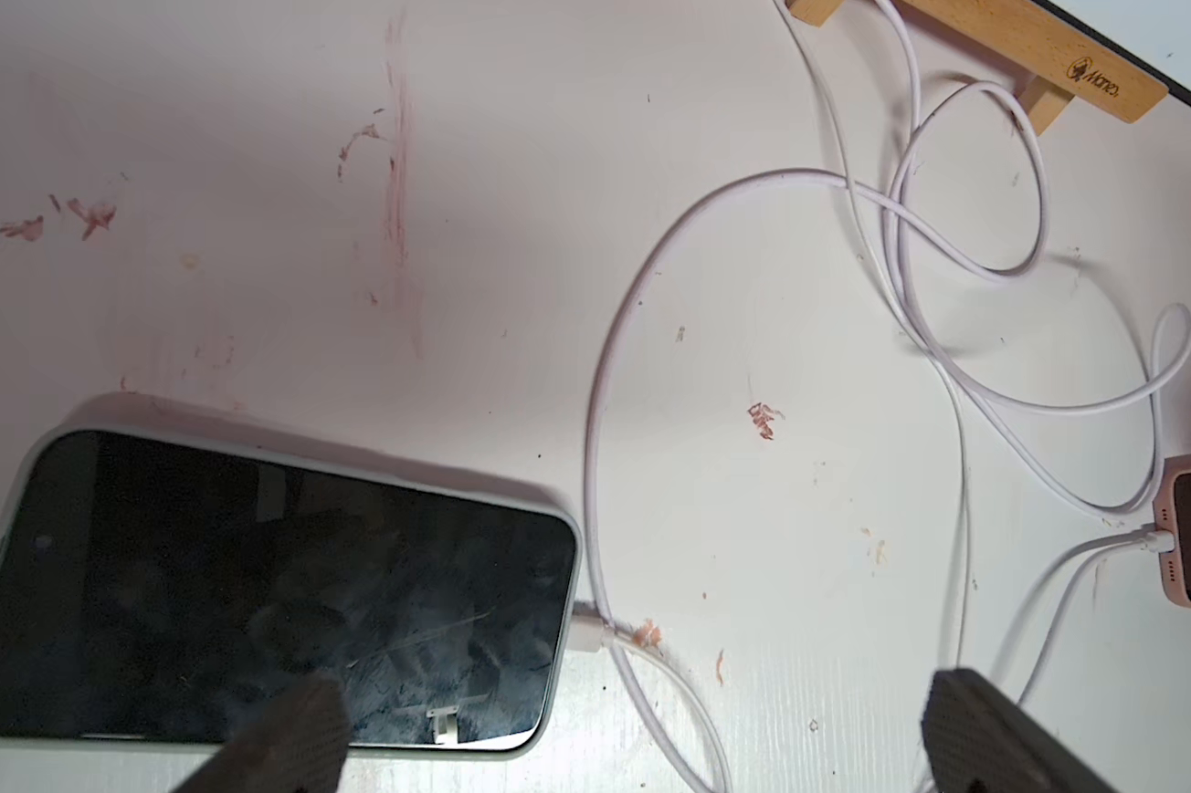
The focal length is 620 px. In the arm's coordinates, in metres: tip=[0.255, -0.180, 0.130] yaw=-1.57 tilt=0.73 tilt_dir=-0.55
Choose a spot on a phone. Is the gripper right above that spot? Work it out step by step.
Phone: pixel (201, 572)
Where the gripper would land: (489, 568)
Offset right in the image ≈ -0.077 m
Offset up in the image ≈ 0.005 m
Image right, in the arm's axes = (cos(yaw), sin(yaw)) = (cos(-1.57), sin(-1.57)) = (0.001, -1.000)
Image up, in the arm's axes = (-sin(yaw), cos(yaw)) = (1.000, 0.001)
Move = offset right × image right + offset up × image up = -0.077 × (0.001, -1.000) + 0.005 × (1.000, 0.001) = (0.005, 0.077) m
New position = tip + move = (0.255, -0.180) + (0.005, 0.077) = (0.260, -0.103) m
Length of the move = √(0.005² + 0.077²) = 0.077 m
Lined up (within 0.02 m)? 0.077 ≥ 0.02, so no
